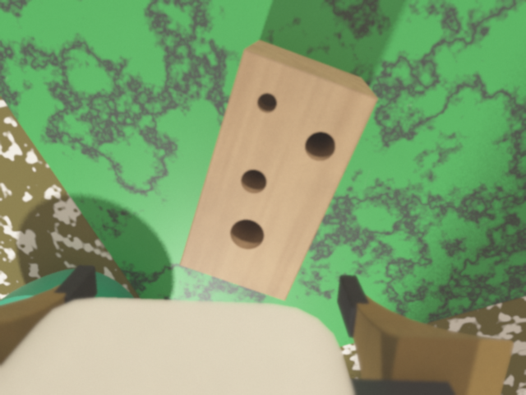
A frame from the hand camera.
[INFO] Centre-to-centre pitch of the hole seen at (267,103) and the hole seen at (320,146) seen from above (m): 0.026
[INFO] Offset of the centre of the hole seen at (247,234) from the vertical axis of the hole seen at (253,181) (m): 0.025
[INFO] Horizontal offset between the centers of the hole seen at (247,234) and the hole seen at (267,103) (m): 0.056
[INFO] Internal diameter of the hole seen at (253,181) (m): 0.010
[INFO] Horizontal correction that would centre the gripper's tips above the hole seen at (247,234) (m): 0.009
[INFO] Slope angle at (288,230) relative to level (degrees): 0
